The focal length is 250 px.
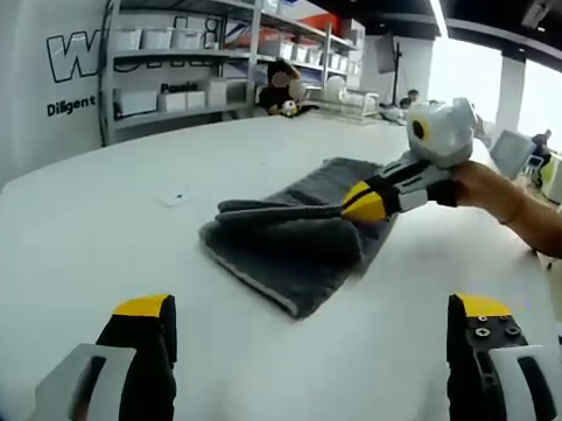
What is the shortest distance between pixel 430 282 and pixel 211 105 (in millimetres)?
2655

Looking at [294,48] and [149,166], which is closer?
[149,166]

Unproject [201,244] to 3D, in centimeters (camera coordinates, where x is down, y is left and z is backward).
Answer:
(4.3, 10.1, -29.8)

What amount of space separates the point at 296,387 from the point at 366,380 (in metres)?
0.053

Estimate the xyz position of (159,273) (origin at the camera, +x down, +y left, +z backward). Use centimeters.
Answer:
(7.1, 13.6, -24.5)

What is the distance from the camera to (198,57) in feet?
7.732

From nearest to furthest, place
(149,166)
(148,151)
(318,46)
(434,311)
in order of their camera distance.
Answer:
1. (434,311)
2. (149,166)
3. (148,151)
4. (318,46)

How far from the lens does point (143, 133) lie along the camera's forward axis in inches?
88.17

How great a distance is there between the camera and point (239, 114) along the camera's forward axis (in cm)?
274.4

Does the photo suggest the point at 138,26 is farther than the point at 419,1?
No

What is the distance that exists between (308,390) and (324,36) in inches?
163.09

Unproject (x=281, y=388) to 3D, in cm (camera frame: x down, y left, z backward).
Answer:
(13.1, 0.4, -14.7)

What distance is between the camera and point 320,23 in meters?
3.767

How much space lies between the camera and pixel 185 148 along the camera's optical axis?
68.3 cm

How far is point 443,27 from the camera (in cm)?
304.8

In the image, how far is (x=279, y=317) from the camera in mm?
207

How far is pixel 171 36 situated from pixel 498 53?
6598 mm

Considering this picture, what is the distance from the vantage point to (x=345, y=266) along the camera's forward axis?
0.259 metres

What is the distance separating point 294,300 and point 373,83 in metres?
6.338

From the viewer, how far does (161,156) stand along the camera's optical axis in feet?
2.010

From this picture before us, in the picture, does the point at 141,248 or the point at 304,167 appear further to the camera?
the point at 304,167

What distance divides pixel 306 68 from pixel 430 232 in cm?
392.2

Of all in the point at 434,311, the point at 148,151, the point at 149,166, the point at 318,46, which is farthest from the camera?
the point at 318,46
